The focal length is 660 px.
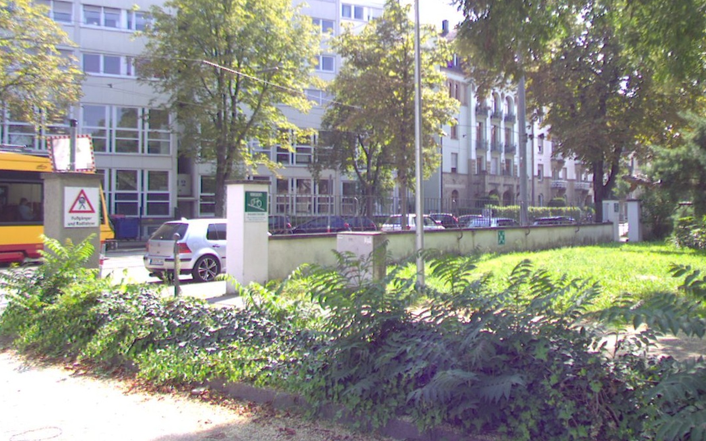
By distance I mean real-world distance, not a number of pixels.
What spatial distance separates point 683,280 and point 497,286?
2.88 metres

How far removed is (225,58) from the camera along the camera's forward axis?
32344 mm

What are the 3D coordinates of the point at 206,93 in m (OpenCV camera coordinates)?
(-8.26, -7.02, 37.97)

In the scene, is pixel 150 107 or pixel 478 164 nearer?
pixel 150 107

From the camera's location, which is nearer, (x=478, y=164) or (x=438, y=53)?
(x=438, y=53)

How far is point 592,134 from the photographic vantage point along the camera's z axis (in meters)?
28.7

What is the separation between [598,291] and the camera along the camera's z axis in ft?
29.9

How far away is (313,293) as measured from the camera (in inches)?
411

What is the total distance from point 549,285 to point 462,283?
1.37 meters

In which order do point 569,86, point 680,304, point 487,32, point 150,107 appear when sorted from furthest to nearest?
point 150,107 → point 569,86 → point 680,304 → point 487,32

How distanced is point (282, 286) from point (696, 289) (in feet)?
21.2

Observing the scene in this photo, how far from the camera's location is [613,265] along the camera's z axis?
12730 mm

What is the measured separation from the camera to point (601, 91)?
29301mm

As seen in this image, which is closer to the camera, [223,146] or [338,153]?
[223,146]

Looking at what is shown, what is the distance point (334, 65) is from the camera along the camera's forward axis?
5172cm

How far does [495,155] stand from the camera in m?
70.4

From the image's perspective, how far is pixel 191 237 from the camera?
14.8 m

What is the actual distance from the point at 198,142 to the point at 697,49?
105 feet

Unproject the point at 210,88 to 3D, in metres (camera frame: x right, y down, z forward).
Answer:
(-7.95, -7.32, 37.72)

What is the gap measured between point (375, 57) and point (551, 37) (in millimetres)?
13540

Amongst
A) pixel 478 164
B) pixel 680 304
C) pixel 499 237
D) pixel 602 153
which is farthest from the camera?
pixel 478 164

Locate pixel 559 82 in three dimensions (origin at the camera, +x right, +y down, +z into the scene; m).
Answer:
(9.91, -6.41, 30.55)

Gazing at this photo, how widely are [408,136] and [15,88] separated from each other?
64.7 feet
